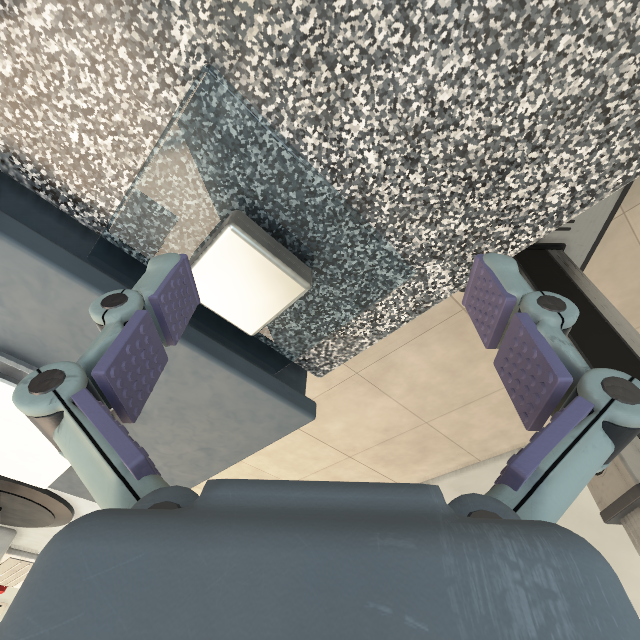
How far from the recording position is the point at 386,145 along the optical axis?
0.40m

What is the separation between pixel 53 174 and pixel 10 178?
0.10 meters

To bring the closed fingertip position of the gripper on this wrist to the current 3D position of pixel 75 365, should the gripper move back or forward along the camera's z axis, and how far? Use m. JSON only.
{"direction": "back", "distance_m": 0.050}

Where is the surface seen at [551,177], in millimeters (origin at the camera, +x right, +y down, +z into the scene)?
(267, -165, 410)

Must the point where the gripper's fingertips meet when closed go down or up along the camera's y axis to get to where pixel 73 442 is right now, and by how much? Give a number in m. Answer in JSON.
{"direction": "down", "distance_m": 0.044}

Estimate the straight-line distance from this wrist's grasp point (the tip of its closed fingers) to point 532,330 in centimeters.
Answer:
7.1

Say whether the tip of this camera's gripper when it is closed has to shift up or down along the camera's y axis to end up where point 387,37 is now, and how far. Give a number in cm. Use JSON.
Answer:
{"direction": "up", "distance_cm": 24.8}

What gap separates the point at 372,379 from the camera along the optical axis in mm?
1812

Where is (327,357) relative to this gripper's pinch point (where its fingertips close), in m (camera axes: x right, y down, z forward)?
(0.010, 0.083, 0.487)

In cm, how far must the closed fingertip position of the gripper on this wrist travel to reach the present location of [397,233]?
35.3

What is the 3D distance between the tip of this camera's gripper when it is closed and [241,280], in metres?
0.33

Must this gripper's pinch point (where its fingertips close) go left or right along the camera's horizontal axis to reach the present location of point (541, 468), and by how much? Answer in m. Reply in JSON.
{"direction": "right", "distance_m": 0.039}

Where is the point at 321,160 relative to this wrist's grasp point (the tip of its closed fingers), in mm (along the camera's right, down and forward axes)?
(-2, -167, 269)

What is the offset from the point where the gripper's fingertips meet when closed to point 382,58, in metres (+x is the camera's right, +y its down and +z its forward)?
(0.057, -0.236, 0.205)

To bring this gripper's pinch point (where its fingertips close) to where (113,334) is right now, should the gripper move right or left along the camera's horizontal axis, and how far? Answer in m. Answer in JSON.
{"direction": "left", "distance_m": 0.061}

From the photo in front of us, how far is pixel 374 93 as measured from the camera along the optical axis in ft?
1.19

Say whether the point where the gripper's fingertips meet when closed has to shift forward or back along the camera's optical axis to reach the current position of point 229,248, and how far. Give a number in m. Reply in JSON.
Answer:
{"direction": "forward", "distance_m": 0.278}

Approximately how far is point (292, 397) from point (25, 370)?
41.1 centimetres

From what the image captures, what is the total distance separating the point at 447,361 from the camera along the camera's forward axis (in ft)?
5.58

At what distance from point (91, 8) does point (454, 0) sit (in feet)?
1.08
